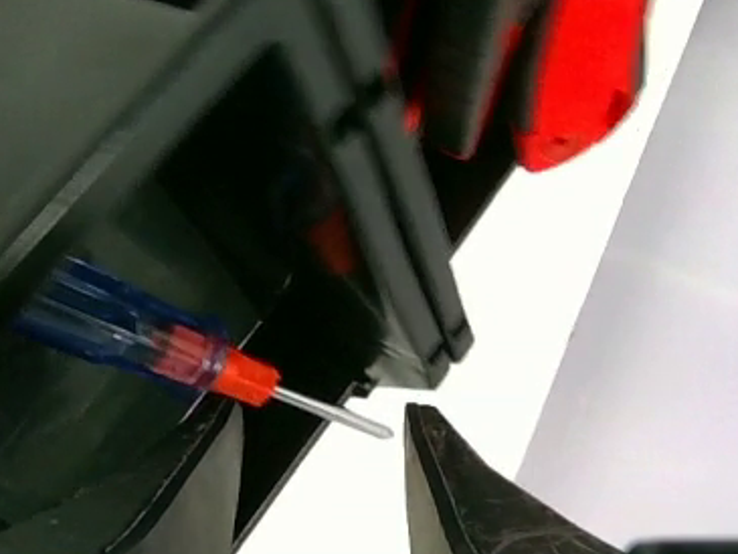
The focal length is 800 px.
Question: What's the distance from my viewpoint to the surface at (140, 330)?
A) 185 millimetres
B) 85 millimetres
Answer: A

Question: How far is the surface at (557, 243) from where the picture was taken?
A) 2079 millimetres
B) 488 millimetres
C) 236 millimetres
D) 1007 millimetres
Answer: B

Question: How far would I have to move to get from the blue-red screwdriver @ (152, 346) to the surface at (652, 114) in a straight line?
A) 438 millimetres
B) 143 millimetres
C) 250 millimetres
Answer: A

Question: The blue-red screwdriver @ (152, 346) is how far from the camera?
A) 93 millimetres
B) 381 millimetres
C) 188 millimetres
D) 46 millimetres
Answer: C

Question: Find the depth of the surface at (191, 310).
A) 247 millimetres
B) 136 millimetres
C) 74 millimetres
Answer: A

Question: What's the depth of the surface at (371, 116) in this frame?
A) 151 millimetres
B) 95 millimetres
C) 240 millimetres
D) 60 millimetres
Answer: A

Question: I'm wondering how far the surface at (389, 478) is from the surface at (140, 330).
A) 262 millimetres
B) 129 millimetres
C) 64 millimetres
Answer: A

